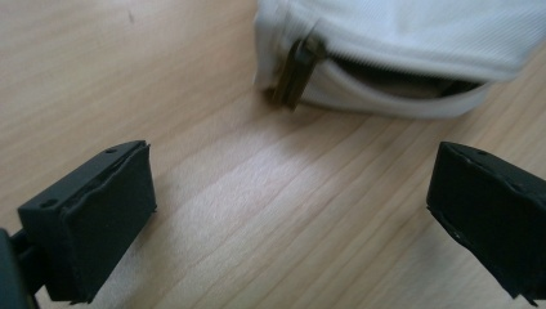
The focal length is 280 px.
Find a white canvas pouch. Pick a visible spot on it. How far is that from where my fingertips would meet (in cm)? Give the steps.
Where the fingertips would meet: pixel (298, 159), depth ≈ 11.2 cm
White canvas pouch: pixel (402, 58), depth ≈ 8.4 cm
Ahead = object depth − fingertip depth = 8.4 − 11.2 = -2.8 cm
Right of the fingertips ≈ 2.9 cm
Down from the fingertips ≈ -3.1 cm
Total distance = √(ahead² + right² + down²) = √((-2.8)² + 2.9² + (-3.1)²) = 5.1 cm
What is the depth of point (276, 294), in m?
0.091
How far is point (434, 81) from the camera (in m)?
0.103
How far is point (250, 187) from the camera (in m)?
0.105
